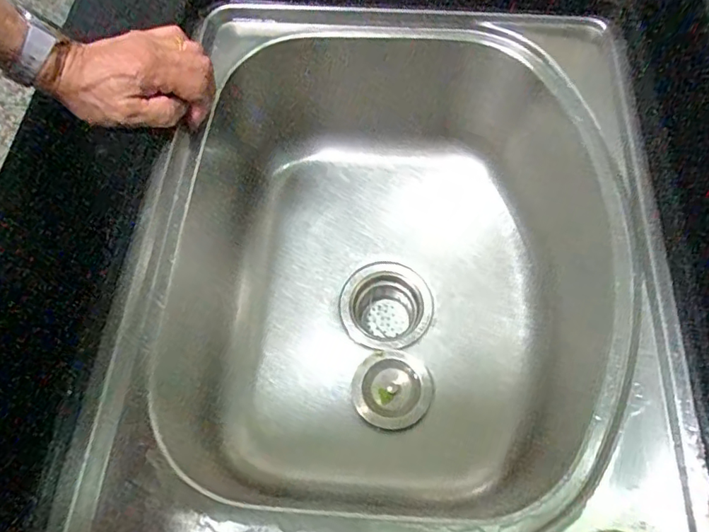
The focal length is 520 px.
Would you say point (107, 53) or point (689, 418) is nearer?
point (689, 418)

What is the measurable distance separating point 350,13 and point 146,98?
0.23 meters

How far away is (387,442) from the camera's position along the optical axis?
535mm

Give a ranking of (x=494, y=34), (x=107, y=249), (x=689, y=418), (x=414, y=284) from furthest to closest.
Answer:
(x=414, y=284) → (x=494, y=34) → (x=107, y=249) → (x=689, y=418)

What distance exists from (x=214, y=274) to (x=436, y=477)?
0.33m

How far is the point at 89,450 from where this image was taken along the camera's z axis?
1.234ft

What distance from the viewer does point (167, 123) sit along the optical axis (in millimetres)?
450

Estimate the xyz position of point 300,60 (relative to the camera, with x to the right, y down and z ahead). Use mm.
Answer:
(-56, -216, 547)

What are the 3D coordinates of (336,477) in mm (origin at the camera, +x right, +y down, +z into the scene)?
(-17, 209, 511)

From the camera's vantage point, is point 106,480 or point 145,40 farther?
point 145,40

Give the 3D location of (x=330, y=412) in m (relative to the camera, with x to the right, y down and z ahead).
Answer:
(-0.025, 0.156, 0.554)

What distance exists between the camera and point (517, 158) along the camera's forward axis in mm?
631

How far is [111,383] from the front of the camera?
399 mm

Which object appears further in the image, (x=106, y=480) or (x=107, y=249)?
(x=107, y=249)

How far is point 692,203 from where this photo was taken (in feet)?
1.49

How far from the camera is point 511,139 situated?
24.23 inches

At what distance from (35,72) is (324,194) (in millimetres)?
331

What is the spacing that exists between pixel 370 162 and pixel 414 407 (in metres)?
0.31

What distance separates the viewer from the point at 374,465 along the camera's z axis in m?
0.52

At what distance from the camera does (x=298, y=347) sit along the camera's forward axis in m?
0.59

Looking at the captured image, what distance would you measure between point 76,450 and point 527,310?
0.47 m

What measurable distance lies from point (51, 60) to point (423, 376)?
448 mm

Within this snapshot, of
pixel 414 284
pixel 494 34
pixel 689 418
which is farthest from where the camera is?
pixel 414 284
